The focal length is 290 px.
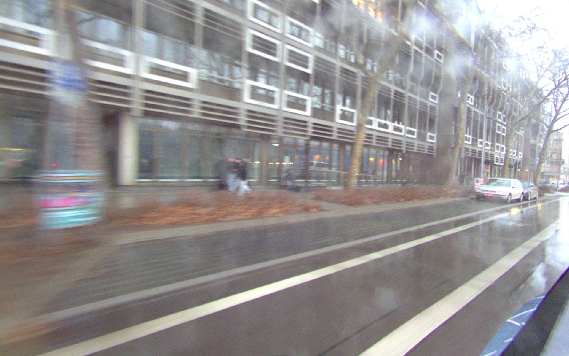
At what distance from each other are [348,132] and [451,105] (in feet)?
49.9

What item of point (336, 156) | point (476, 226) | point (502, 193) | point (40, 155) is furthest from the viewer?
point (336, 156)

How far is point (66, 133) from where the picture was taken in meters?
17.4

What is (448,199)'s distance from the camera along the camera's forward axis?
1582 centimetres

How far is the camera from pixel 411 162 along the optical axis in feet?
109

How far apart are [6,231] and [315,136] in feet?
54.6

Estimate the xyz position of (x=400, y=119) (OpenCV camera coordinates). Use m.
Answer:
(11.49, -5.06, 28.12)

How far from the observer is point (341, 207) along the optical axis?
35.9ft

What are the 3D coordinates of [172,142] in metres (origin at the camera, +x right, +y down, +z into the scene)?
(-8.02, -2.30, 21.81)

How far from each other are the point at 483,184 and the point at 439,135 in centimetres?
1441

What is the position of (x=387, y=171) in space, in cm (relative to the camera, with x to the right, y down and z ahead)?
(997, -33, 2745)

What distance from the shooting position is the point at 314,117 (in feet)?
60.1

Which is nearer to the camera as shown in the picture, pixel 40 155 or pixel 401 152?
pixel 40 155

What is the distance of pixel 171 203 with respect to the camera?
28.8 ft

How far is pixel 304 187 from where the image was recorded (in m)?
17.0

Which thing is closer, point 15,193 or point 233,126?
point 15,193

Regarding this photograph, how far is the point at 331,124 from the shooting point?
63.6 feet

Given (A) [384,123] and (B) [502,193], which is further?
(A) [384,123]

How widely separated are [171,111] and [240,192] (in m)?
4.41

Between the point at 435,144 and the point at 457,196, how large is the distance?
47.5 ft

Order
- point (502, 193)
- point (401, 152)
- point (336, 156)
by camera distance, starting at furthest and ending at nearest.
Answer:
point (401, 152) → point (336, 156) → point (502, 193)

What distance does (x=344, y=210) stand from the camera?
10249 millimetres

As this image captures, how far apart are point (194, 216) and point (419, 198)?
40.8 feet
